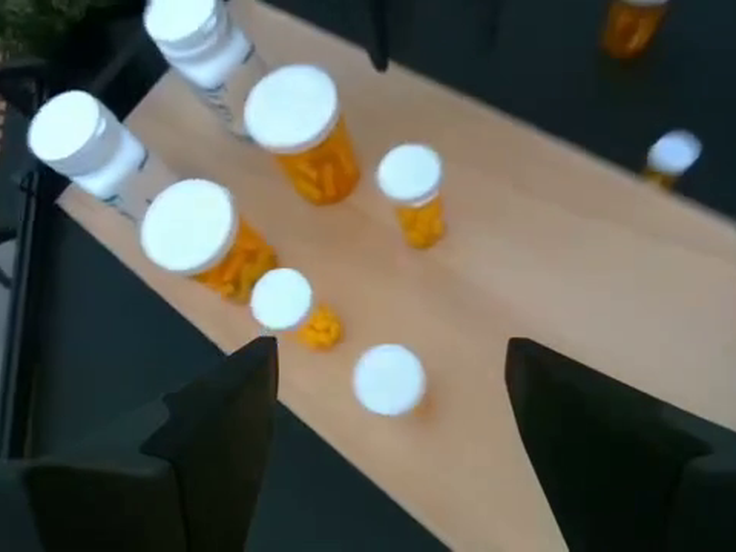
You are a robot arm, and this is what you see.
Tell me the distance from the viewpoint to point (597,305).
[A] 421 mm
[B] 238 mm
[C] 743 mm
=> B
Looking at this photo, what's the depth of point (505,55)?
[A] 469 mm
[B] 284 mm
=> A
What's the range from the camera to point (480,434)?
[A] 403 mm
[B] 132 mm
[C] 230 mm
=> C
